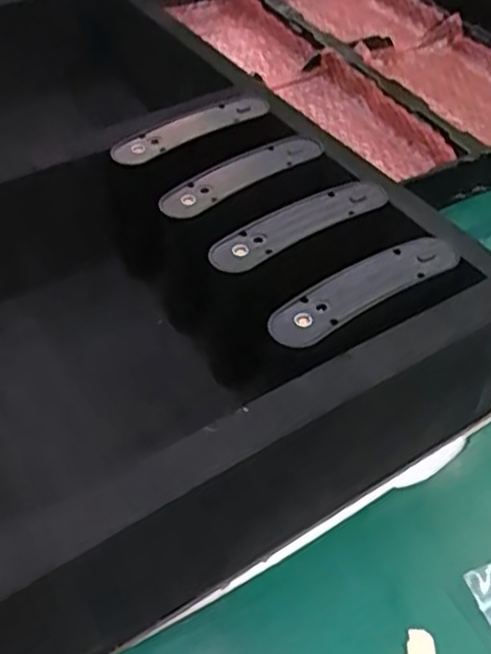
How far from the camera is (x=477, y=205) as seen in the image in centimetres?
62.4

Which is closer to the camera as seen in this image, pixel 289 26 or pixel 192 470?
pixel 192 470

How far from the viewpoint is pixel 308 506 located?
39.0 cm

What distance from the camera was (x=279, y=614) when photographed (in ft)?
1.246

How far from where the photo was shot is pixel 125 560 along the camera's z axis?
30.7cm

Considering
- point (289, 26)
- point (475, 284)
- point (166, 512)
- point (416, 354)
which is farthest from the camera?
point (289, 26)

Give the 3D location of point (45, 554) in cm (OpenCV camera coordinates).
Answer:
(-8.2, 9.3, 27.9)

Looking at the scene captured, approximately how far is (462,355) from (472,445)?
9.9cm

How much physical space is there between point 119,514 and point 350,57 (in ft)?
1.916

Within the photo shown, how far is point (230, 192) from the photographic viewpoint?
44.3 cm

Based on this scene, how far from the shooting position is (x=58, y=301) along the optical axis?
0.532 m

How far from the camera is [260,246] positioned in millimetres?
406

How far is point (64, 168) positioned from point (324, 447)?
26.2 cm

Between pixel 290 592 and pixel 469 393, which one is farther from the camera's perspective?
pixel 469 393

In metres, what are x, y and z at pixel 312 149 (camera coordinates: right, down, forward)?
(0.045, -0.120, 0.470)

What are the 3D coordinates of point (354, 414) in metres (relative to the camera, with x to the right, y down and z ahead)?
(0.055, 0.044, 0.346)

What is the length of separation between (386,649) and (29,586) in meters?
0.199

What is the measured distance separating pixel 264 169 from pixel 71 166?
0.131 m

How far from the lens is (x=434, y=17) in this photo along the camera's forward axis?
0.817 m

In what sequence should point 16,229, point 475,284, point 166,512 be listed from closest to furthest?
1. point 166,512
2. point 475,284
3. point 16,229

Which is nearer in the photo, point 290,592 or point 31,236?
point 290,592

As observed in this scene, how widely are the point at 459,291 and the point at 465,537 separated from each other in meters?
0.142

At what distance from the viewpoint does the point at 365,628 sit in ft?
1.224
